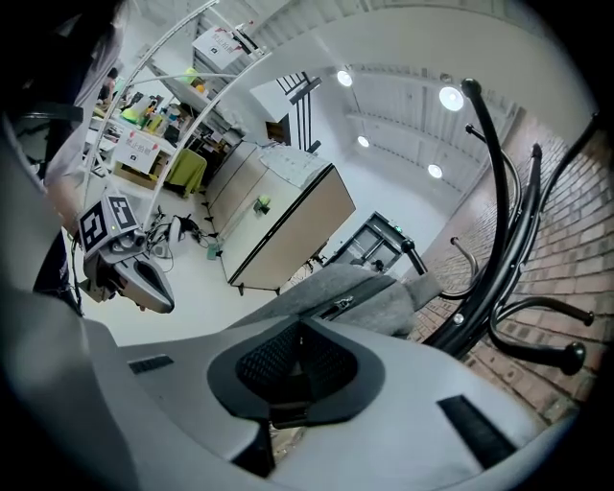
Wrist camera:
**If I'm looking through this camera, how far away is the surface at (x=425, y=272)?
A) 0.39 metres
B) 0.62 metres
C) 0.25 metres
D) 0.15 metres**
D) 0.15 metres

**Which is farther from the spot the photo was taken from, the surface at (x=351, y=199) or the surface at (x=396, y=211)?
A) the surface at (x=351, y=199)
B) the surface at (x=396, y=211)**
B) the surface at (x=396, y=211)

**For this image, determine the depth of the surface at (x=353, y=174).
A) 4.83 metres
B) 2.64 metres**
A) 4.83 metres

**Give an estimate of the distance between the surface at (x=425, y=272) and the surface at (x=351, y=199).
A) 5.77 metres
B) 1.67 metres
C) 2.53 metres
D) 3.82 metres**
B) 1.67 metres

